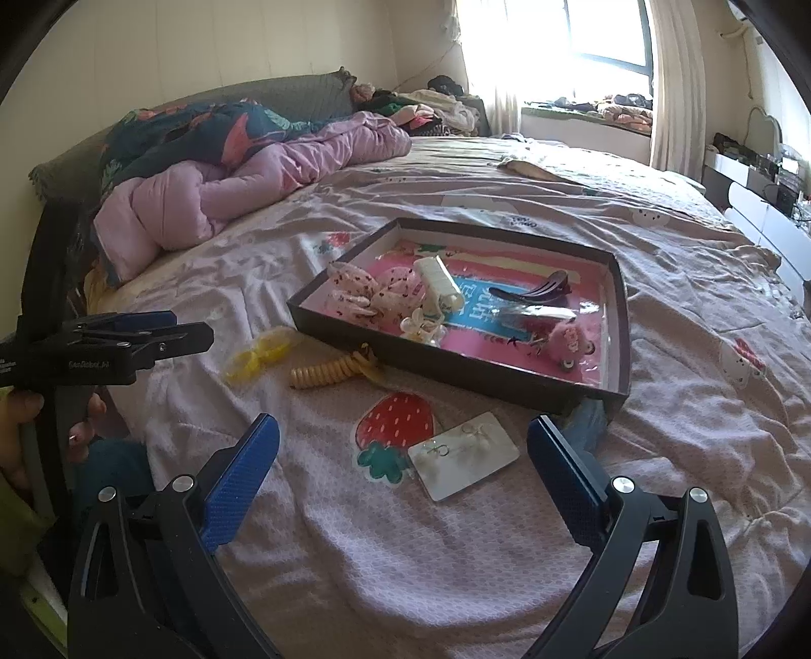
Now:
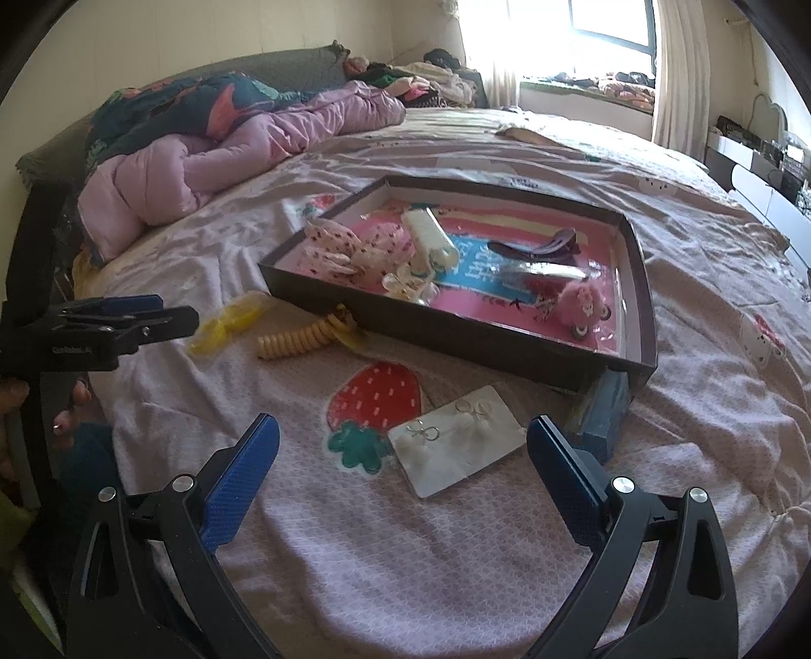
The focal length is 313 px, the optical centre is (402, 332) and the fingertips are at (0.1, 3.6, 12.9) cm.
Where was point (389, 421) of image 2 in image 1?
[408, 441]
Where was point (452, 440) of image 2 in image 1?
[459, 456]
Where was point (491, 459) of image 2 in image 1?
[491, 470]
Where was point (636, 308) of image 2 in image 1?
[618, 343]
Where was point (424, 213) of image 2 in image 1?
[434, 260]
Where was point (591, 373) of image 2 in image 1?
[573, 400]
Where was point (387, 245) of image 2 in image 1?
[401, 288]
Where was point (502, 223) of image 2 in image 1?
[503, 264]
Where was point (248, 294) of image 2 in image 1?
[276, 329]
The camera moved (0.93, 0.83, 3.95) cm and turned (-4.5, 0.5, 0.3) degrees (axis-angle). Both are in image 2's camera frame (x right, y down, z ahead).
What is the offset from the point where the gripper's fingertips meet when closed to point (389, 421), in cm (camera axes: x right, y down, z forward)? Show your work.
In image 1: (408, 441)
Lens distortion: small
Without the rotation = (408, 441) rotated by (4.5, -0.5, -0.3) degrees = (406, 414)
Parallax in x = 406 - 389 = 17 px
Pixels from centre = 406 - 402 = 4 px
Depth = (focal length * move right - pixels from centre * move ahead) / parallax = (313 * 0.93 - 4 * 3.95) / 17 = (291.09 - 15.8) / 17 = 275.29 / 17 = 16.2 cm
Right of the camera = (x - centre x) * depth / focal length = (389 - 402) * 16.2 / 313 = -0.7 cm
Down from the camera = (y - centre y) * depth / focal length = (421 - 332) * 16.2 / 313 = 4.6 cm
Offset = (right, down, depth) - fingertips = (-0.7, 4.6, 16.2) - (0.1, 3.6, 12.9) = (-0.8, 1.0, 3.3) cm
Would closing now pinch that exact spot? no
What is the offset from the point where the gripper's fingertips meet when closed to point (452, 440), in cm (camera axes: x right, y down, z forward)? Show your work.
In image 1: (459, 456)
Lens distortion: too large to triangulate
Estimated depth: about 14.5 cm
Right of the camera: about 2.5 cm
Down from the camera: about 5.3 cm
Offset = (right, down, depth) - fingertips = (2.5, 5.3, 14.5) - (0.1, 3.6, 12.9) = (2.4, 1.7, 1.6) cm
Would closing now pinch that exact spot? no
